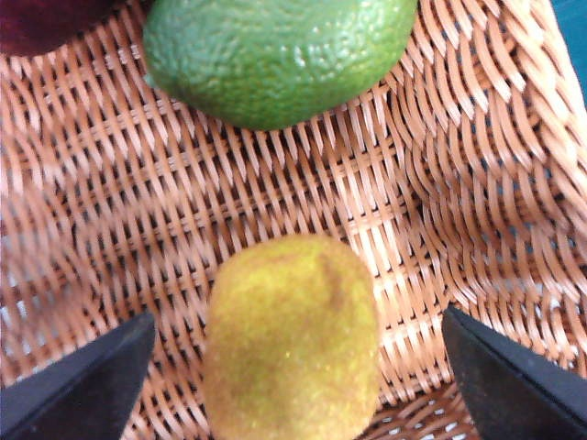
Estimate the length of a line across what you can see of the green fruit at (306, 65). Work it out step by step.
Real span ≈ 7.4 cm
Edges: (147, 65), (394, 65)
Apparent span = 394 − 147 = 247 px
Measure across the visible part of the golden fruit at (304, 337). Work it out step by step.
Real span ≈ 5.1 cm
Edges: (206, 337), (380, 337)
Apparent span = 380 − 206 = 174 px
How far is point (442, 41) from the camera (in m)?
0.132
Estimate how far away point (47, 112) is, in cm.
15.7
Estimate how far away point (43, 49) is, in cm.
13.7
